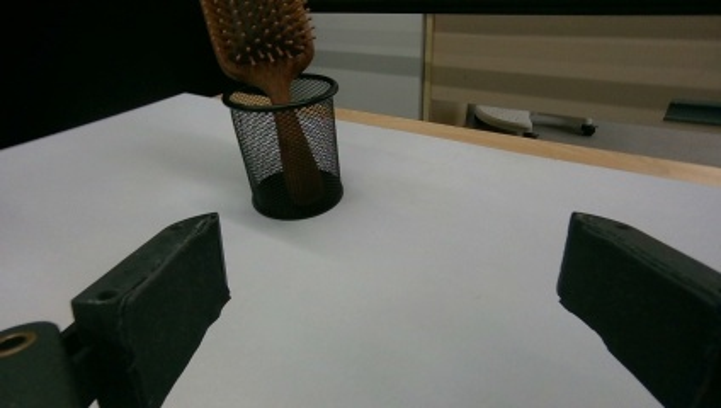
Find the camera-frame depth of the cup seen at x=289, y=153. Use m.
0.28
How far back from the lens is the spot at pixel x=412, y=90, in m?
1.52
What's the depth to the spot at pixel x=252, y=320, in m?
0.22
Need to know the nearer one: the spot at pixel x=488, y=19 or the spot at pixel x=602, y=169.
spot at pixel x=602, y=169
